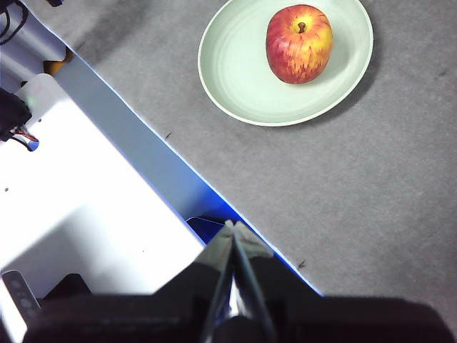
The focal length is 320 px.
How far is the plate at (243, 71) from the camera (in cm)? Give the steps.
Physical size: about 19.3 cm
Edges: (198, 63), (368, 63)
Size in the image = 368 - 198 = 170 px
Depth = focal length * physical size / size in the image = 320 * 19.3 / 170 = 36.3 cm
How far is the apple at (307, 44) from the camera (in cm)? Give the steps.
Physical size: about 6.7 cm
Edges: (265, 44), (332, 44)
Size in the image = 332 - 265 = 67 px
Depth = focal length * physical size / size in the image = 320 * 6.7 / 67 = 32.0 cm
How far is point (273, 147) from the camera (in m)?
0.366
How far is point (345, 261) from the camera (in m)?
0.313
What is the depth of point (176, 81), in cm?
42.4
